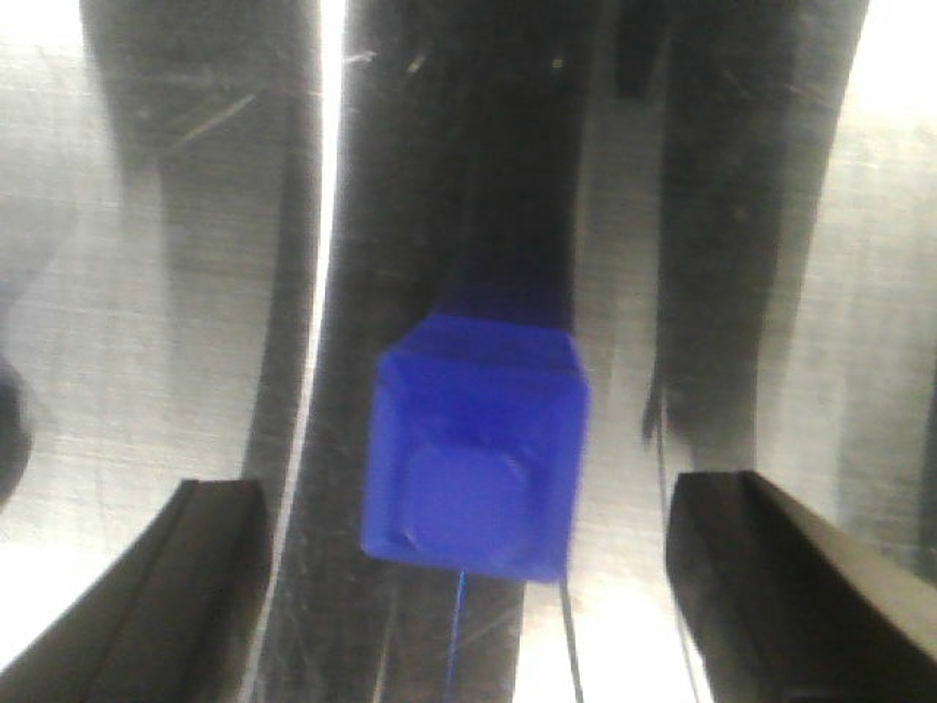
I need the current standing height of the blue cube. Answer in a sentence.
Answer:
It stands 0.083 m high.
